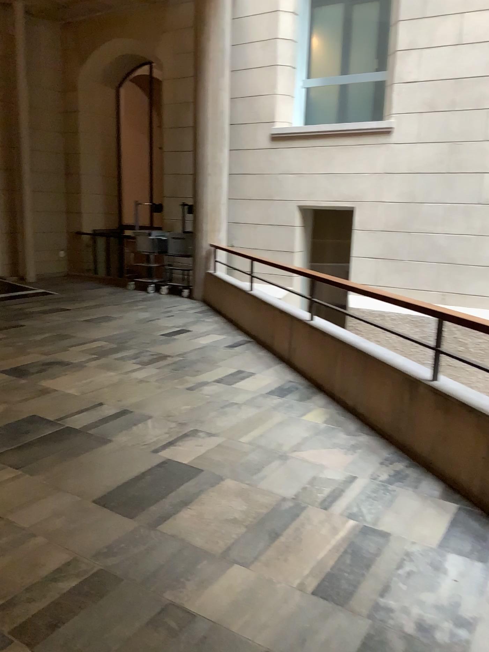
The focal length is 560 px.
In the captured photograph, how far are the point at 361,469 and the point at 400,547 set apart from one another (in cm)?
78

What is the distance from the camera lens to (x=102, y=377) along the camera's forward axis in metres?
4.79

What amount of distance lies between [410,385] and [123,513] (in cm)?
189

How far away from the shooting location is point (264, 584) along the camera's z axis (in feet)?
7.38

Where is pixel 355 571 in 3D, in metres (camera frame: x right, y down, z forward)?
(0.47, 1.03, 2.34)

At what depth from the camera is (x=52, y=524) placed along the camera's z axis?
262 centimetres

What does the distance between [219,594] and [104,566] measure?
51 cm

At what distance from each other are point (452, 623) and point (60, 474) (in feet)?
6.86

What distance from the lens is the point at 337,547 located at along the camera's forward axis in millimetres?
2501

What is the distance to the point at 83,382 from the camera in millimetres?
4658

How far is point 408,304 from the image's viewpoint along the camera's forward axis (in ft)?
11.3

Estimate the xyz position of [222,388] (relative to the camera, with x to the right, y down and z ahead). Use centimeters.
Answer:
(-18, 52, 463)

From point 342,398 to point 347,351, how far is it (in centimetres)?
38

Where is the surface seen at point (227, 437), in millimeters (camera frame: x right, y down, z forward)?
(-111, 736, 3673)

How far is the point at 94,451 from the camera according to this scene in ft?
11.2

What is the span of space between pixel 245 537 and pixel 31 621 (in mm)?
949

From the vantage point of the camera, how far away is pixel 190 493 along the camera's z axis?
2.95m

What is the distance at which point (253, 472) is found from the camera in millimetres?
3207
